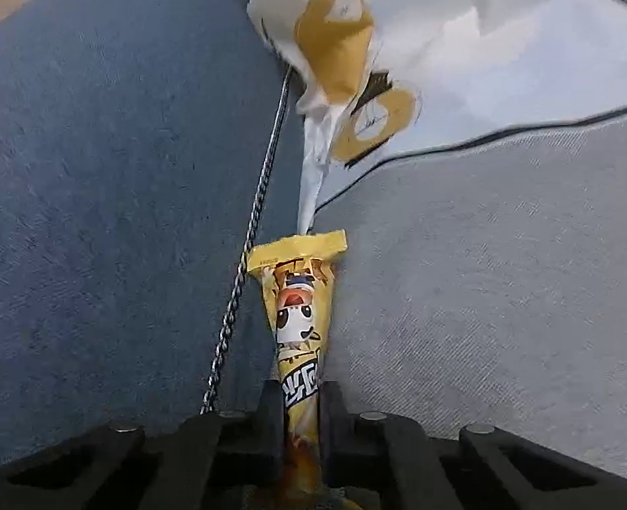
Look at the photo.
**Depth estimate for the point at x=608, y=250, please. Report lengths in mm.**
The camera is 157 mm from the point at x=608, y=250.

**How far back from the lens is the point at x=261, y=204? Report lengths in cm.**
22.1 cm or so.

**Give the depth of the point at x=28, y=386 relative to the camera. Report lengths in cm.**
It's about 9.2 cm away.

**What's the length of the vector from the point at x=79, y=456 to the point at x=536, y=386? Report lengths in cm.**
That's roughly 13.1 cm.

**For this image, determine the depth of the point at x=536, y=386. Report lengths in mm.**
Roughly 142 mm from the viewpoint.

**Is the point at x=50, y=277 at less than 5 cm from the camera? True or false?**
False.

